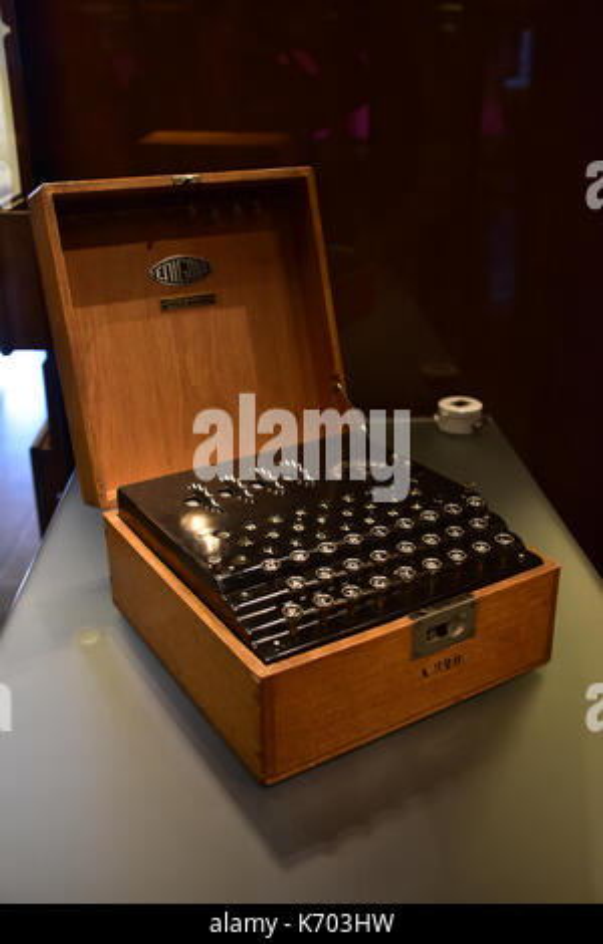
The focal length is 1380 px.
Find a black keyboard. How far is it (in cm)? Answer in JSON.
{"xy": [320, 549], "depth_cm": 101.7}
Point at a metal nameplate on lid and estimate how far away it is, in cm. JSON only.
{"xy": [179, 270], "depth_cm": 125.6}
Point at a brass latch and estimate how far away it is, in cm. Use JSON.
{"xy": [443, 625], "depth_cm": 98.2}
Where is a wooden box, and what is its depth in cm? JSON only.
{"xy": [212, 368], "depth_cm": 127.4}
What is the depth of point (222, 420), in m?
1.271
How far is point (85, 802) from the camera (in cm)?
92.5
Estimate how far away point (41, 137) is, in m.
1.332
